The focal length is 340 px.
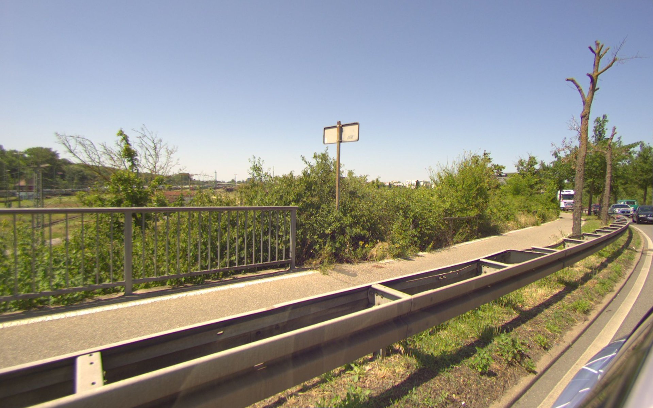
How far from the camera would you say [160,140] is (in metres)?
10.6

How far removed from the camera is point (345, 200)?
7.31 m

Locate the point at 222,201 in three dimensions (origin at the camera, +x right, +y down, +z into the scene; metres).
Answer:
(-1.66, 0.01, 5.59)

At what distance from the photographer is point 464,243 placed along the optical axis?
9.44 metres

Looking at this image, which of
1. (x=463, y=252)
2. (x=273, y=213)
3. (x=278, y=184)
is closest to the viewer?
(x=273, y=213)

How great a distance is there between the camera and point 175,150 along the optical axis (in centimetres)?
1077

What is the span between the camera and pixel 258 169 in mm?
6953

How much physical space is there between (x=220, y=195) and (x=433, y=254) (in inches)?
186

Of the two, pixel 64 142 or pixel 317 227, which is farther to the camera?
pixel 64 142

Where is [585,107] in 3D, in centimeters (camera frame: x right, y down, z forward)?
(715, -243, 917)

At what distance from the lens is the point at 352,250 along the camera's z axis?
679 centimetres

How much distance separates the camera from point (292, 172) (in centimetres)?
630

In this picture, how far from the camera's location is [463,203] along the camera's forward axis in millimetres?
10868

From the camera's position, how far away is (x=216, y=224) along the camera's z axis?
4.97 meters

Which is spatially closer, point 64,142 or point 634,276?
point 634,276

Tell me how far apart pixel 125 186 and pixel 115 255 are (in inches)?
189

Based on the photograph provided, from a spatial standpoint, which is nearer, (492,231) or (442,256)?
(442,256)

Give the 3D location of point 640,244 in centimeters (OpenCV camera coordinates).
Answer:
(1047, 140, 1108)

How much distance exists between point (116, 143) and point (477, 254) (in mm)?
8817

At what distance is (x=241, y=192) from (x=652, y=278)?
818 centimetres

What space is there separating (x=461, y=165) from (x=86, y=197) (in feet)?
38.8

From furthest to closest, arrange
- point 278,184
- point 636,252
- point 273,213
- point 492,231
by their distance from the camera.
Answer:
point 492,231 > point 636,252 > point 278,184 > point 273,213

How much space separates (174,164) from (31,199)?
147ft
